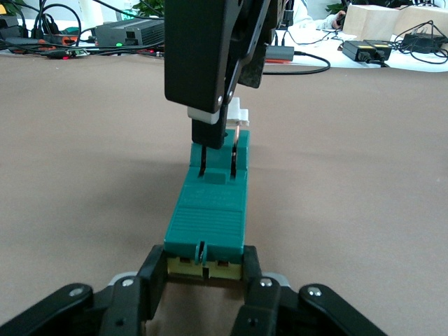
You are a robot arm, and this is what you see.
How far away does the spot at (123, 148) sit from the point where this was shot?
Roughly 28.1 centimeters from the viewpoint.

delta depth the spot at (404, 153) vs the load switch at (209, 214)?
11.9 centimeters farther.

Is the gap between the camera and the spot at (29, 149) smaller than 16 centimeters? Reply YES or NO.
NO.

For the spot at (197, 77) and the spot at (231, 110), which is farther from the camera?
The spot at (231, 110) is further.

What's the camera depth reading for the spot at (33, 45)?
About 63.0 centimeters.

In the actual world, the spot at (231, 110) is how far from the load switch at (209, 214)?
My estimate is 9.2 centimeters.

